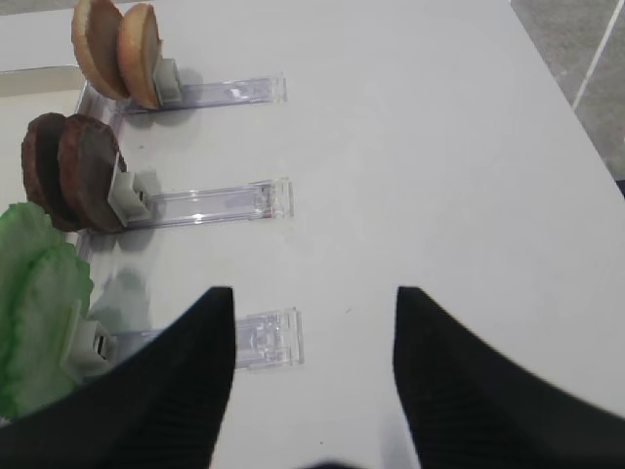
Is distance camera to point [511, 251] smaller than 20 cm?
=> no
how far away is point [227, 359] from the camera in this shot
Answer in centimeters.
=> The depth is 11.3 cm.
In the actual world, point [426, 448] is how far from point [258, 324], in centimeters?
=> Roughly 25.9 cm in a straight line.
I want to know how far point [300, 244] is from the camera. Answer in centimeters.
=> It's 38.5 cm away.
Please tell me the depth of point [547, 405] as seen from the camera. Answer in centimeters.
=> Approximately 6.8 cm.
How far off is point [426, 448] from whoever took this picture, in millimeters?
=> Approximately 97 mm.
